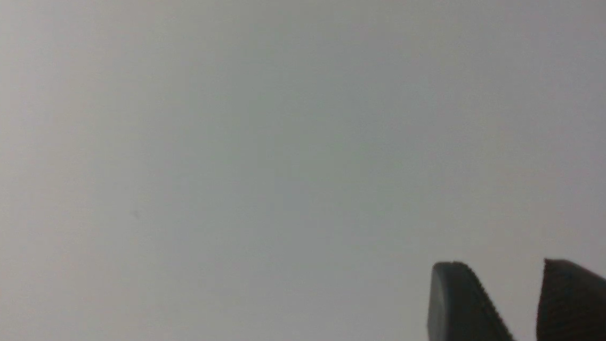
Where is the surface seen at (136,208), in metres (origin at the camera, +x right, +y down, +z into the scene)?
(-0.133, 0.031, 0.389)

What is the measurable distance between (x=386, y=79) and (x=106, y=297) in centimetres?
28.5

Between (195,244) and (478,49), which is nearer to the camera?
(478,49)

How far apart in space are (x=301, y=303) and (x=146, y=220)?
0.142 metres

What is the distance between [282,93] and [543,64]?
19.8 cm

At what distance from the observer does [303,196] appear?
383 mm

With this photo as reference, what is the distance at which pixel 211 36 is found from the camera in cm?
37.1

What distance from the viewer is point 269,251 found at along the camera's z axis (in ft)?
1.274

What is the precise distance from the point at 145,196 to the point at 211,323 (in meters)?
0.117

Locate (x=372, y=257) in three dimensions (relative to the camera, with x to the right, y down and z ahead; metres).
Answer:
(0.056, 0.070, 0.386)

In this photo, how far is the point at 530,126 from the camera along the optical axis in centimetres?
37.1

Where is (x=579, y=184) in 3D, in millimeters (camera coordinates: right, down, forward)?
(214, 11, 374)

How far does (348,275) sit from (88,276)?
21.2 cm

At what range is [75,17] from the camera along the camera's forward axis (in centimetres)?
37.2

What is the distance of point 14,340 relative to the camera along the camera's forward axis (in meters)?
0.407

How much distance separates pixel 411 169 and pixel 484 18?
12.4cm

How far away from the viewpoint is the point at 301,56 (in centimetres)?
37.0

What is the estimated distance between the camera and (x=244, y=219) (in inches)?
15.22

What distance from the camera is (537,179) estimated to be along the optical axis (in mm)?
375
